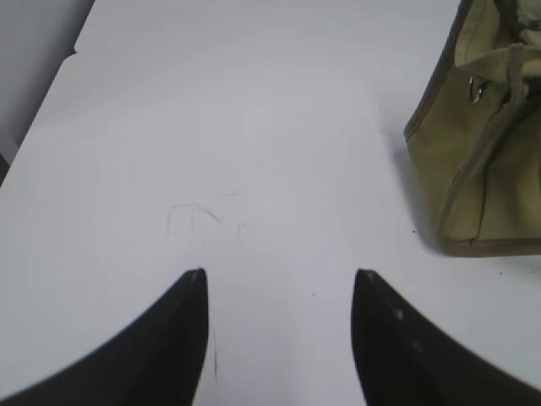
deeper object, pixel <205, 170> vs pixel <439, 78>	pixel <205, 170>
further back: pixel <456, 71> or pixel <231, 223>	pixel <231, 223>
viewer distance to pixel <155, 287>	34.8 cm
pixel <491, 233> distance from pixel <456, 71>	13.6 cm
camera depth of pixel <491, 233>	34.7 cm
